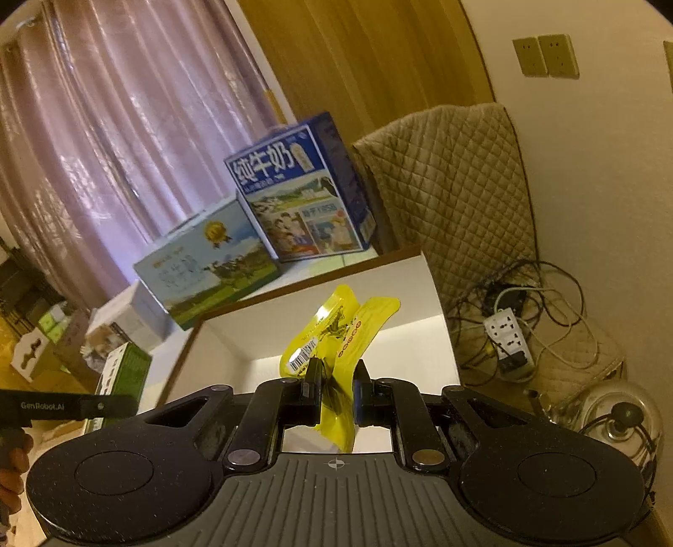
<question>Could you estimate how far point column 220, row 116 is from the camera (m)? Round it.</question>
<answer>around 1.23 m</answer>
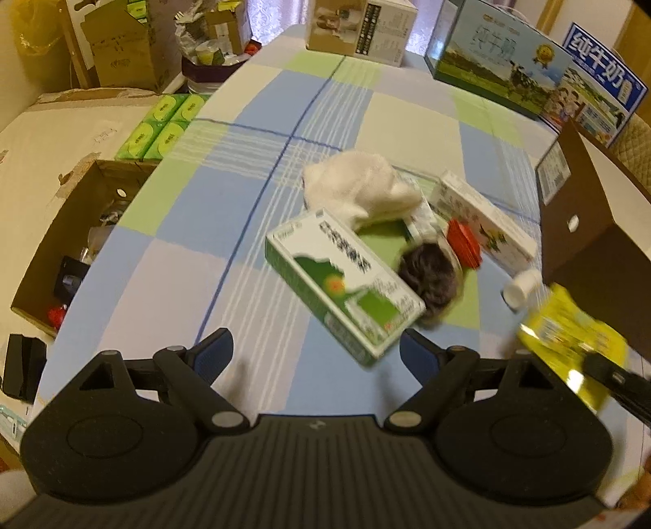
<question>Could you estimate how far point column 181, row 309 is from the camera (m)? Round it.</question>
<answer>around 0.21 m</answer>
